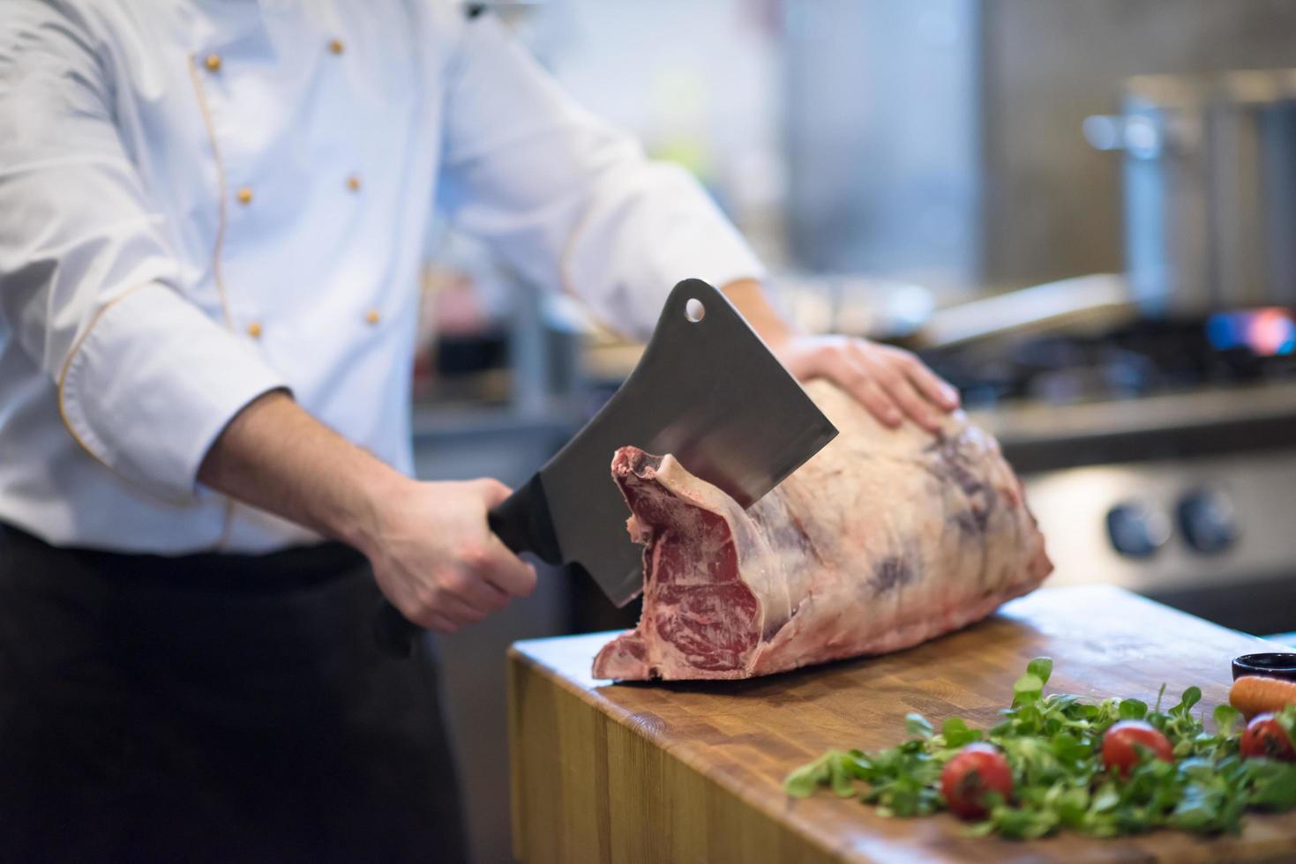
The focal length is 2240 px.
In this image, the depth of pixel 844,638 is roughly 1.6 meters.
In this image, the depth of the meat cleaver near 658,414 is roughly 1.6 meters.
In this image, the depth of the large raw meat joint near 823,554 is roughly 1.6 meters.
